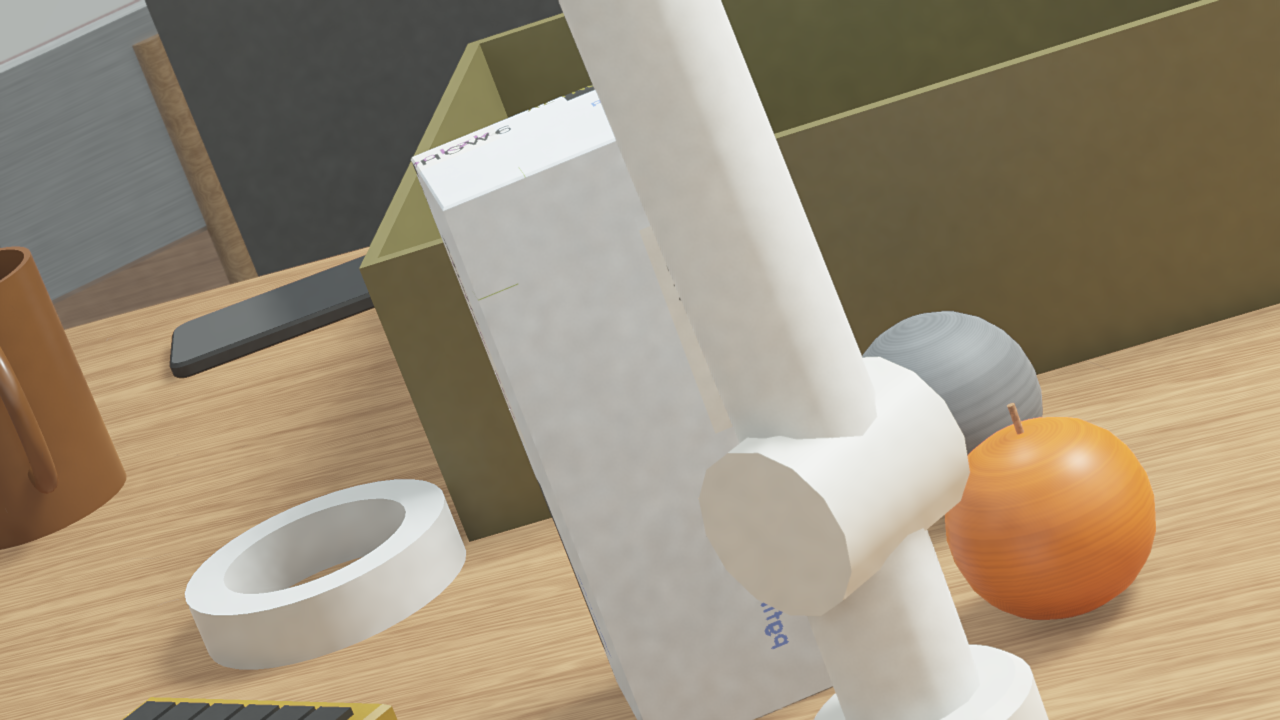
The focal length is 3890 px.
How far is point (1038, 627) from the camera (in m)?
1.269
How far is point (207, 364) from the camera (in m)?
1.867
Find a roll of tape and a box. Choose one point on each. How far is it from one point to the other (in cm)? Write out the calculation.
Roll of tape: at (339, 603), depth ≈ 146.4 cm
Box: at (612, 408), depth ≈ 124.1 cm
Offset across the image ≈ 12.9 cm
Depth offset = 146.4 − 124.1 = 22.3 cm
Total distance = √(offset across the image² + depth offset²) = √(12.9² + 22.3²) = 25.8 cm
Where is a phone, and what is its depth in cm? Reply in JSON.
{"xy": [269, 319], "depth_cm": 188.2}
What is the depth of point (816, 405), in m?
1.115
